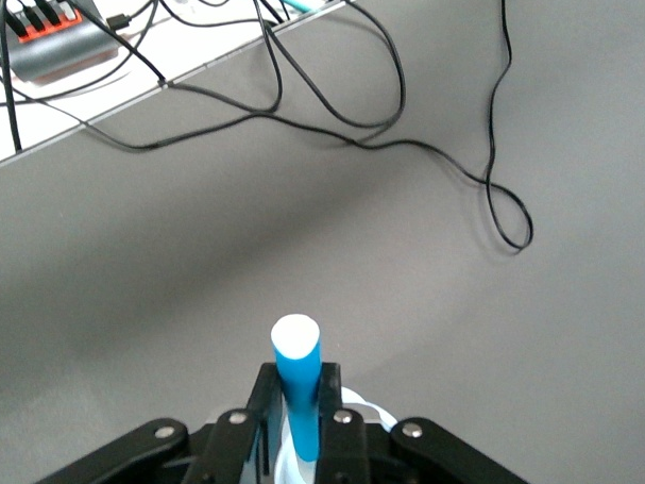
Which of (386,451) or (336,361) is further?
(336,361)

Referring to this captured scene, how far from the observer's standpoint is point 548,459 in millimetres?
368

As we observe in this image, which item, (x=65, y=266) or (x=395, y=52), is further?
(x=395, y=52)

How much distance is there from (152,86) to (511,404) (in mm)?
455

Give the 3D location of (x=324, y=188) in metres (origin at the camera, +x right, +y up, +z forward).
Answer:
(0.002, 0.051, 0.397)

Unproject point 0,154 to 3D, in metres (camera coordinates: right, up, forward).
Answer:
(-0.292, 0.079, 0.367)

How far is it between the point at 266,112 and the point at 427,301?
24.0 cm

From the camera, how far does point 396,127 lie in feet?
1.383

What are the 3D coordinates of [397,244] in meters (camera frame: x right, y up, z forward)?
(0.072, -0.002, 0.394)

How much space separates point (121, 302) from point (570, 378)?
0.417 meters

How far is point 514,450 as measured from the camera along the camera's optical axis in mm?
366

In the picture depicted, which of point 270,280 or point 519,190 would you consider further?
point 519,190

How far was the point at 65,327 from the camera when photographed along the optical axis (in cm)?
34.1

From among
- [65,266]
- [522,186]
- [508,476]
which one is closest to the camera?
[508,476]

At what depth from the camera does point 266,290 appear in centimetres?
36.9

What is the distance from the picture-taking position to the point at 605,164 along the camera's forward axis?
44.4 centimetres

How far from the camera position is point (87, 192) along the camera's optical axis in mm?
368

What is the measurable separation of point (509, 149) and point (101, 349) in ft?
1.429

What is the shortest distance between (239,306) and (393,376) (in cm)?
15.1

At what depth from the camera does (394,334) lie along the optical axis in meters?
0.375

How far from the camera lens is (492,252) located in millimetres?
405

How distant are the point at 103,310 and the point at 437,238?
0.310 metres

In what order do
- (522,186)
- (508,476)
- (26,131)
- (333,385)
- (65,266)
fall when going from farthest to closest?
1. (522,186)
2. (26,131)
3. (65,266)
4. (333,385)
5. (508,476)
